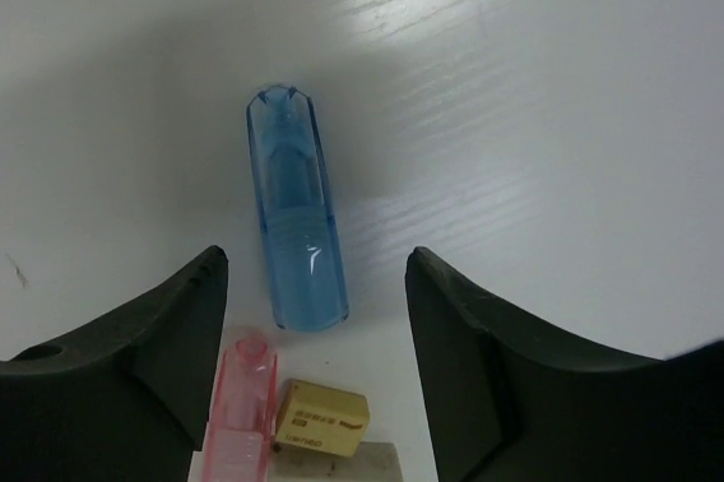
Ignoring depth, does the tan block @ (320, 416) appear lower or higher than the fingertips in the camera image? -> Lower
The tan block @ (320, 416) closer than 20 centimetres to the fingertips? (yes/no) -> Yes
